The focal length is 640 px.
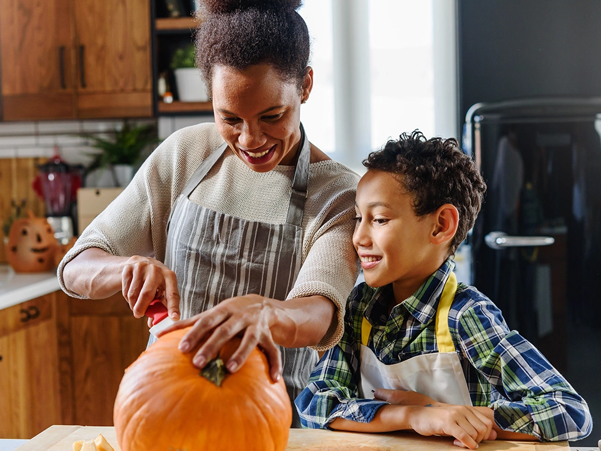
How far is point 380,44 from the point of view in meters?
2.96

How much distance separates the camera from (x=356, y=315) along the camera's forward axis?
1.16 meters

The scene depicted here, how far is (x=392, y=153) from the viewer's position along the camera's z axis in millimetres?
1108

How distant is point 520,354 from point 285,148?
475mm

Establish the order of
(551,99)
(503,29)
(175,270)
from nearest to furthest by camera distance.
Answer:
(175,270) < (551,99) < (503,29)

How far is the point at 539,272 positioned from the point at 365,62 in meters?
1.30

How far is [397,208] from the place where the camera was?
41.6 inches

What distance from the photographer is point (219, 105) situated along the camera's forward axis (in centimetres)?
94

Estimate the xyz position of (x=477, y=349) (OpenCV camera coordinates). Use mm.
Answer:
(275, 193, 984)

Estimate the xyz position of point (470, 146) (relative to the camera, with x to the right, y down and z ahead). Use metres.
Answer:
(0.62, -0.29, 2.33)

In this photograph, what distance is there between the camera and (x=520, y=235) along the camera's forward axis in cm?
226

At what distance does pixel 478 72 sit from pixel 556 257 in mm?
951

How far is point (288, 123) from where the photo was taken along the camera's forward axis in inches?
38.2

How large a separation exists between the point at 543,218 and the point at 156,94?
1.67 metres

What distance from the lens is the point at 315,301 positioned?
0.87 m

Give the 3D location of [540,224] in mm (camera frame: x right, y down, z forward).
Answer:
(852, -3, 2248)

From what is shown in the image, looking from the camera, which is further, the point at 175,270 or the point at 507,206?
the point at 507,206

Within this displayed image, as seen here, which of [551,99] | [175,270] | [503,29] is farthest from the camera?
[503,29]

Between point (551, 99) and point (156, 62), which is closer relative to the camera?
point (551, 99)

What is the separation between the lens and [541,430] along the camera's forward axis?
858 millimetres

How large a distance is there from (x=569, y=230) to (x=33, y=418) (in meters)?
2.14

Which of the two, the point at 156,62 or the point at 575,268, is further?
the point at 156,62

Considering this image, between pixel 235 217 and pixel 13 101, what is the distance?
215cm
